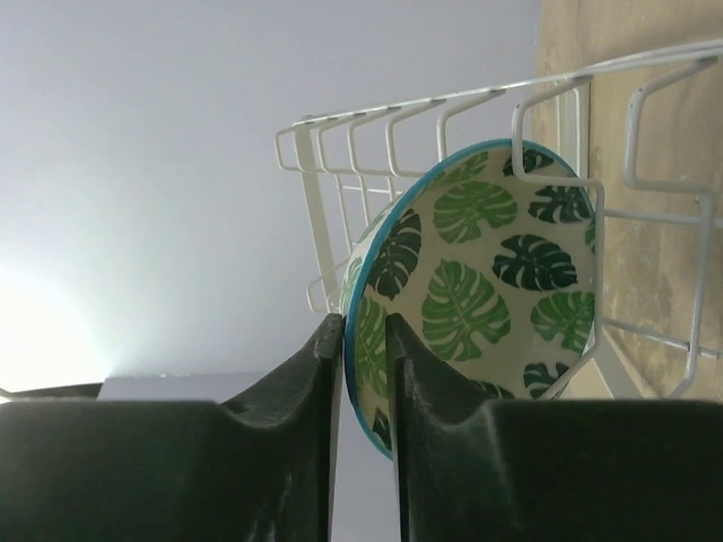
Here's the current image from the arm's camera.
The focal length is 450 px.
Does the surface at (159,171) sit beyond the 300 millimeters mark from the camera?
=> yes
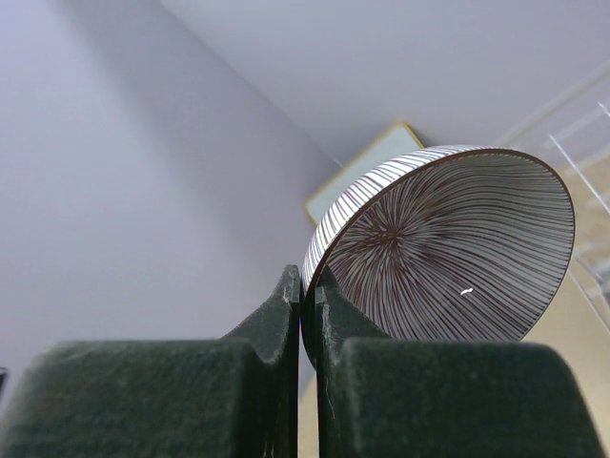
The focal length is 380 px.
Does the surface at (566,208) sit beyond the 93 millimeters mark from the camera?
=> yes
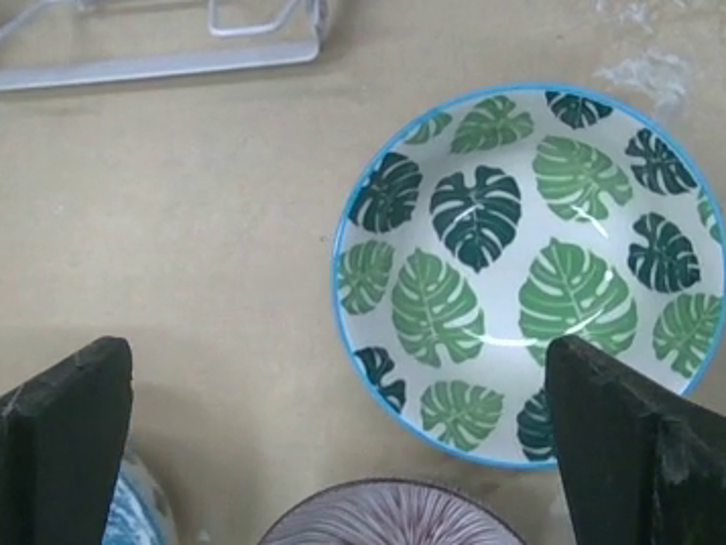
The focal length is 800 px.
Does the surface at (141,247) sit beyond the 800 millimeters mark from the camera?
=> no
